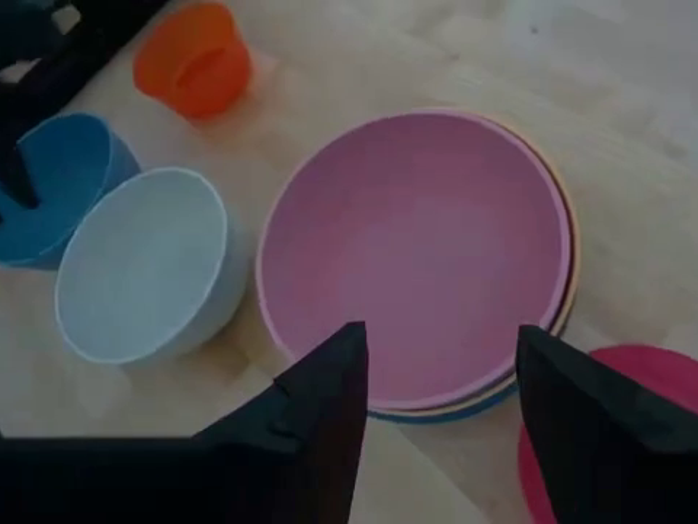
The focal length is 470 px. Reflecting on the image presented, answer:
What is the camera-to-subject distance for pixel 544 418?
3.23 inches

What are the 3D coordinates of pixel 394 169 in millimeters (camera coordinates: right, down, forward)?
(26, -52, 266)

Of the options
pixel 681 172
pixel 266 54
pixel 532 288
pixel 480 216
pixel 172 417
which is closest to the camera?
pixel 532 288

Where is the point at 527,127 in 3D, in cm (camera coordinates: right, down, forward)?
(13.9, -10.4, 35.6)

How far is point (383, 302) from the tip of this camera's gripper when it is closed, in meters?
0.16

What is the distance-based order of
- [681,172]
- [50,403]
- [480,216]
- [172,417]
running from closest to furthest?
[480,216] < [681,172] < [172,417] < [50,403]

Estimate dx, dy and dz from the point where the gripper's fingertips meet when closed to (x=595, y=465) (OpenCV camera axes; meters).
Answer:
(0.015, 0.010, -0.043)

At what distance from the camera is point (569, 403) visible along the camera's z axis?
7.2 cm

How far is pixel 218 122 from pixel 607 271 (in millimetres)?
385

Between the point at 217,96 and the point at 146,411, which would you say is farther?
the point at 217,96

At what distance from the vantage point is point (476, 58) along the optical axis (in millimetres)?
398

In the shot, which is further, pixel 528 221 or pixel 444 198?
pixel 444 198

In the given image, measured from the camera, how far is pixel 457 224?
0.851 feet

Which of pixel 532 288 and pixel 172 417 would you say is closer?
pixel 532 288

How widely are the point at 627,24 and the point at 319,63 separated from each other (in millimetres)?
274

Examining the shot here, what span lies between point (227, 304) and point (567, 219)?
0.23m

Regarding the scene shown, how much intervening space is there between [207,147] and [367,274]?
0.28 metres

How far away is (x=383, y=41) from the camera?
44.7 centimetres

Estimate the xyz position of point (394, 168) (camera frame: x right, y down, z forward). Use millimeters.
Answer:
(26, -53, 266)

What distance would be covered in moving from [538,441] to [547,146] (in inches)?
12.10

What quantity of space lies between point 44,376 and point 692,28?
0.62m

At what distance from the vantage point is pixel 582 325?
0.949 feet

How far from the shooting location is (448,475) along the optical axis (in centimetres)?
28.7

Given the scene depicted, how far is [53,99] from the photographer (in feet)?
1.99

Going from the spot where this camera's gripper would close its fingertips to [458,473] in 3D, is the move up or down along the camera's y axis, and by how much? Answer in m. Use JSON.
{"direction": "down", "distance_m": 0.111}

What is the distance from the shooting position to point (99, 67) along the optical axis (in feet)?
2.00

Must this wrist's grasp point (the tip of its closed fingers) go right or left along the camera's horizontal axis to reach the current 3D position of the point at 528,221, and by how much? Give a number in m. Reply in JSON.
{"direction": "right", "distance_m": 0.070}
